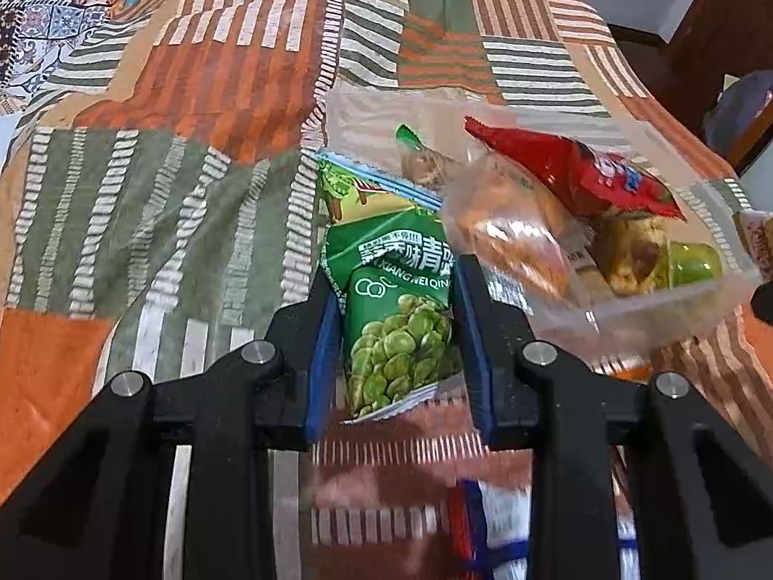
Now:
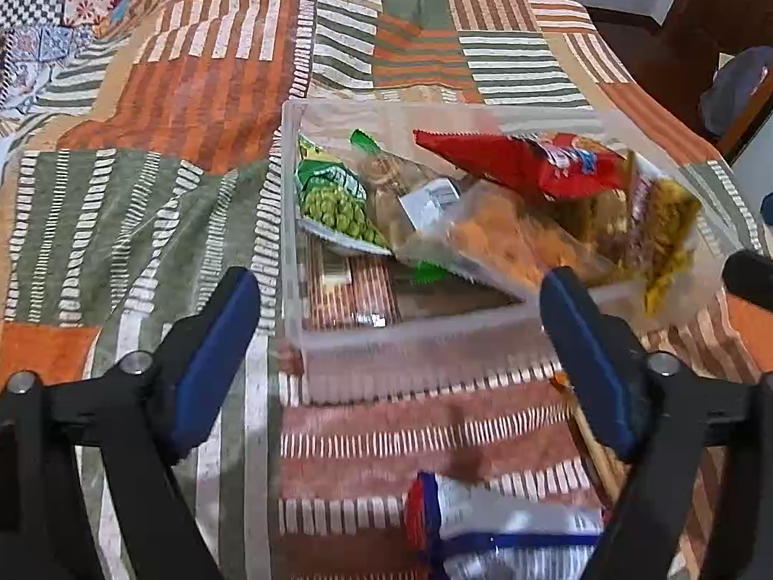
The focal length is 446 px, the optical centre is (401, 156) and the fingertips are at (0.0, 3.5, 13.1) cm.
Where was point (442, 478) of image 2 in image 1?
[485, 485]
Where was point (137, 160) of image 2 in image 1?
[162, 143]
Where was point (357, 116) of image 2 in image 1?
[384, 114]
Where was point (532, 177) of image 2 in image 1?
[581, 183]
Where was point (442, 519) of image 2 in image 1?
[489, 527]
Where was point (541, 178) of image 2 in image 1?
[587, 182]
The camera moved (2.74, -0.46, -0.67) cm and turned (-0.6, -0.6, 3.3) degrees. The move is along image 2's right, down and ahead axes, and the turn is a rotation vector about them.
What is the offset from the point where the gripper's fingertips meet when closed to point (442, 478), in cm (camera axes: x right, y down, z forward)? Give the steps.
Match in image 1: (485, 485)
Lens distortion: too large to triangulate
Depth ~ 15.6 cm
Right of the camera ~ 1.8 cm
Down from the camera ~ 14.0 cm
Offset = (right, down, depth) - fingertips = (1.8, 14.0, 15.6) - (0.0, 3.5, 13.1) = (1.8, 10.5, 2.5) cm
Between the fingers? no
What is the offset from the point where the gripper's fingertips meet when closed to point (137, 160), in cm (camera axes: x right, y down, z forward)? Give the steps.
Match in image 1: (162, 143)
Lens distortion: too large to triangulate
Depth ~ 25.3 cm
Right of the camera ~ -17.2 cm
Down from the camera ~ 0.3 cm
Offset = (right, down, depth) - fingertips = (-17.2, 0.3, 25.3) - (0.0, 3.5, 13.1) = (-17.2, -3.2, 12.2) cm
Between the fingers? no
